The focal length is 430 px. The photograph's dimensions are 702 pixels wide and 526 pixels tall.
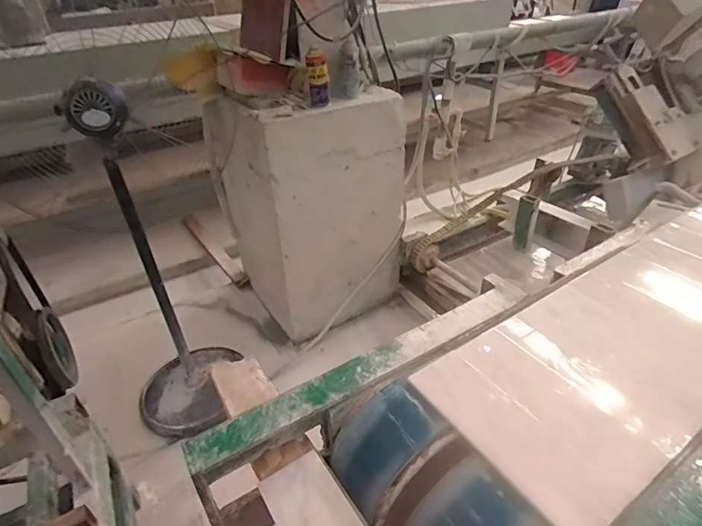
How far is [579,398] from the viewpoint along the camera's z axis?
2.108 feet

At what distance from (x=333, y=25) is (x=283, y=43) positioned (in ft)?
0.666

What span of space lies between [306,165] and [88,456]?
973mm

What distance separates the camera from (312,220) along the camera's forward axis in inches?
59.58

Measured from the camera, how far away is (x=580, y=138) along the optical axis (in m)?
2.448

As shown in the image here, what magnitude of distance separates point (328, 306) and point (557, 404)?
1.132 meters

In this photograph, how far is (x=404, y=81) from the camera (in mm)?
2080

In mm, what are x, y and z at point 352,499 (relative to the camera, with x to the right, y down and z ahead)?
(2, 352, 641)

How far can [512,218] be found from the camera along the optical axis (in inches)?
62.46

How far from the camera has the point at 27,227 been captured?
2.296 m

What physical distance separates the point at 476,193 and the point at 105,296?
85.81 inches

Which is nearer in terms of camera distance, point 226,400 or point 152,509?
point 226,400

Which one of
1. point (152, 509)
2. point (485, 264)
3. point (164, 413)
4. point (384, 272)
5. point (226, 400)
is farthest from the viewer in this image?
point (485, 264)

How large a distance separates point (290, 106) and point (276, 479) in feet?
3.443

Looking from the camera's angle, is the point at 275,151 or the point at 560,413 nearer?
the point at 560,413

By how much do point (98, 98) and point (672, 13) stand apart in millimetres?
1474

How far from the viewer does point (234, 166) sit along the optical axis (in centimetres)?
148.8

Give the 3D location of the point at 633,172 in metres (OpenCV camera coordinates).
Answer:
(0.944, -0.302, 1.437)

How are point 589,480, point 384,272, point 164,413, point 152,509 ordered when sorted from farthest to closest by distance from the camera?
1. point 384,272
2. point 164,413
3. point 152,509
4. point 589,480

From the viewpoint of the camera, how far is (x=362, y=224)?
1.641 meters

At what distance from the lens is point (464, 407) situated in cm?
63.9

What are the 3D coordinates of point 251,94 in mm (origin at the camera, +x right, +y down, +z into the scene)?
(-315, -534, 1358)

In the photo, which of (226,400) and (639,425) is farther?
(226,400)
